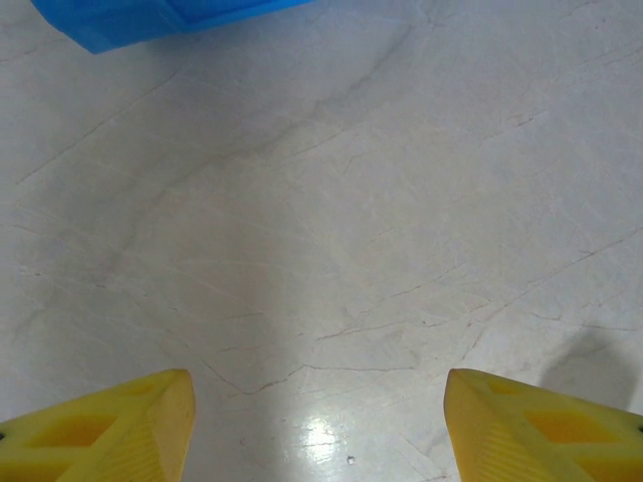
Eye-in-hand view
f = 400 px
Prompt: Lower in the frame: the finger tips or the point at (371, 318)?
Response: The finger tips are lower in the frame.

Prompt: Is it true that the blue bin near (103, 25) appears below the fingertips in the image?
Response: No.

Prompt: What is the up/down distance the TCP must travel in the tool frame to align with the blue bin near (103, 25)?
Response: Shift 8.1 cm up to line up.

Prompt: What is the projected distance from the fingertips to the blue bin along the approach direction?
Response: 10.1 cm ahead.

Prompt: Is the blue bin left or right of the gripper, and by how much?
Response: That's 8.1 cm to the left.

